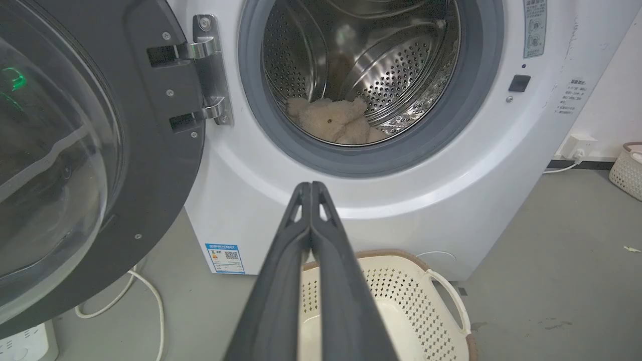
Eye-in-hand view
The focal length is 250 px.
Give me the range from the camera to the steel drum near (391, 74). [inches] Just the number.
27.2

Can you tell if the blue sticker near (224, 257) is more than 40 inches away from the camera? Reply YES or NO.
NO

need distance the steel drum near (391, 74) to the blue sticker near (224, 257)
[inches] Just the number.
25.4

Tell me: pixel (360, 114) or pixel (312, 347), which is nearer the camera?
pixel (312, 347)

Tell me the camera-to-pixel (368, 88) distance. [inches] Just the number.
28.1

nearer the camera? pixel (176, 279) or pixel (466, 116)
pixel (466, 116)

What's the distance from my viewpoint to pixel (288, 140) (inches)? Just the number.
15.1

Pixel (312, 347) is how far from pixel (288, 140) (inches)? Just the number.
16.0

